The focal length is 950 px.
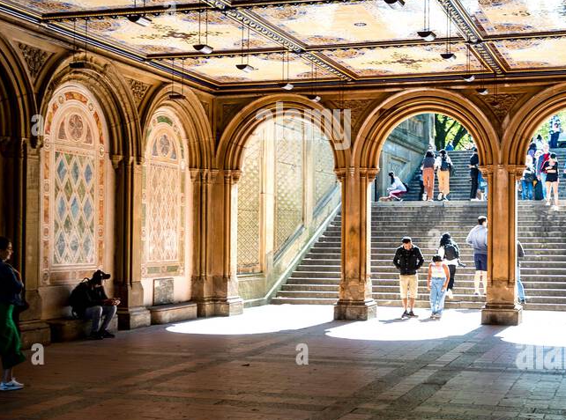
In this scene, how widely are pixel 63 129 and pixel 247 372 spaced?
231 inches

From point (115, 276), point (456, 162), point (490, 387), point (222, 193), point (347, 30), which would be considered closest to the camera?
point (490, 387)

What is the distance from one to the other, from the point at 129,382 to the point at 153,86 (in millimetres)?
7941

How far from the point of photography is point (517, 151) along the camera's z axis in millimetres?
17442

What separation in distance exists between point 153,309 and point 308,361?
5.76m

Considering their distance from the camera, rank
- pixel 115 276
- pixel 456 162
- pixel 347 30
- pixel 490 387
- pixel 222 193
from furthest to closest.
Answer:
pixel 456 162
pixel 222 193
pixel 115 276
pixel 347 30
pixel 490 387

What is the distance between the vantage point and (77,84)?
50.0ft

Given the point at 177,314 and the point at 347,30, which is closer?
the point at 347,30

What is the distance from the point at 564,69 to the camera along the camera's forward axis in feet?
55.2

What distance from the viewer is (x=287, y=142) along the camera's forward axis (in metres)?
22.6

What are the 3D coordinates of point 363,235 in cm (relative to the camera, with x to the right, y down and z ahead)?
(158, 50, 1856)

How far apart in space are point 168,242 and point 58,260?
3698 millimetres

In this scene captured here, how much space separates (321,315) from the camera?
18615 millimetres

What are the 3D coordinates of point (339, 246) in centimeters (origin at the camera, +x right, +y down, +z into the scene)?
(140, 89, 2343)

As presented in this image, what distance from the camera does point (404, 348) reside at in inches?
527

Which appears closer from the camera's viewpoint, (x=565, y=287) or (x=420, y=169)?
(x=565, y=287)

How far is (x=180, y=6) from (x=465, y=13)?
3857 mm

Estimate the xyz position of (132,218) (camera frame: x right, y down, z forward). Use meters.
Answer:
(-2.61, 0.15, 16.58)

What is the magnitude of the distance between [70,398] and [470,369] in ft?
15.4

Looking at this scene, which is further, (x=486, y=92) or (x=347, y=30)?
(x=486, y=92)

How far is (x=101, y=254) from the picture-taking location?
16.1 metres

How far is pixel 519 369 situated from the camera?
11241 millimetres

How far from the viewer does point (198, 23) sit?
13.5m
